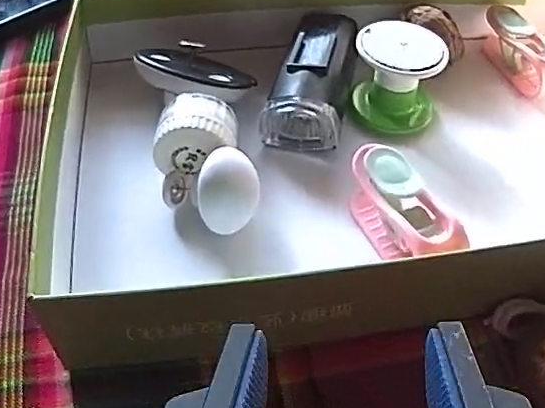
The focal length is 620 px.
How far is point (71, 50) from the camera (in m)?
0.207
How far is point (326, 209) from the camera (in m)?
0.204
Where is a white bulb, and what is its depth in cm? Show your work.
Position in the image: (225, 188)
Edge pixels: (227, 146), (227, 234)
Apparent size = 234 − 146 = 88 px
Real size ≈ 2.7 cm
Depth = focal length × real size / apparent size = 620 × 2.7 / 88 = 19.0 cm
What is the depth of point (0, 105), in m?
0.225
